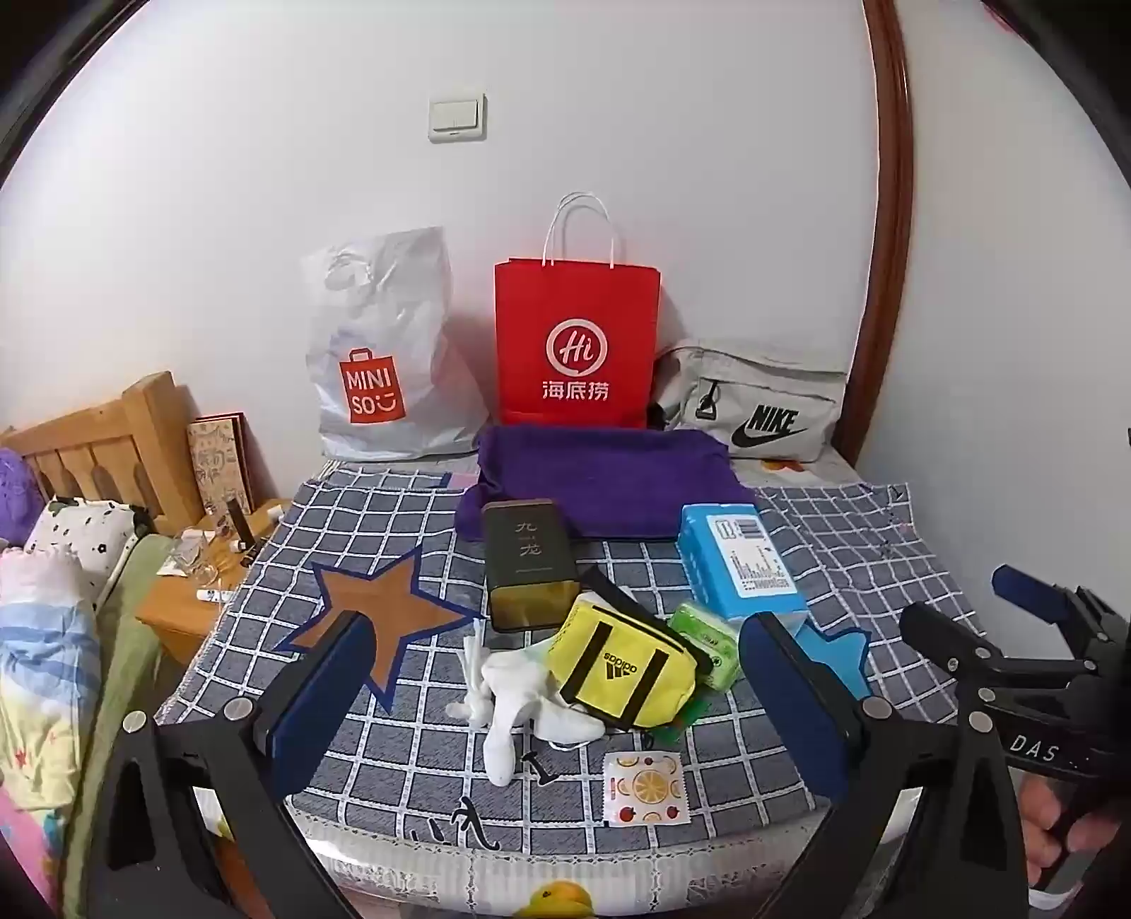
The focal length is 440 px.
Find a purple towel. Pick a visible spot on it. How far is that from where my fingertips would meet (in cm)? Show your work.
Where the fingertips would meet: pixel (557, 604), depth ≈ 13.1 cm
Purple towel: pixel (618, 483), depth ≈ 58.9 cm
Ahead = object depth − fingertip depth = 58.9 − 13.1 = 45.8 cm
Right of the fingertips ≈ 8.3 cm
Down from the fingertips ≈ -4.6 cm
Distance = √(ahead² + right² + down²) = √(45.8² + 8.3² + (-4.6)²) = 46.8 cm
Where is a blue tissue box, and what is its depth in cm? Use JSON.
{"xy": [736, 572], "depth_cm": 37.5}
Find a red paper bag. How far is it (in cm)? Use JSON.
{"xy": [575, 326], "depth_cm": 57.6}
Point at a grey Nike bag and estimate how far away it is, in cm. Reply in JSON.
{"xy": [771, 404], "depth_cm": 62.5}
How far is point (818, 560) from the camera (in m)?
0.45
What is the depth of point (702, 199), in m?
0.57
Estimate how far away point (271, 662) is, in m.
0.31
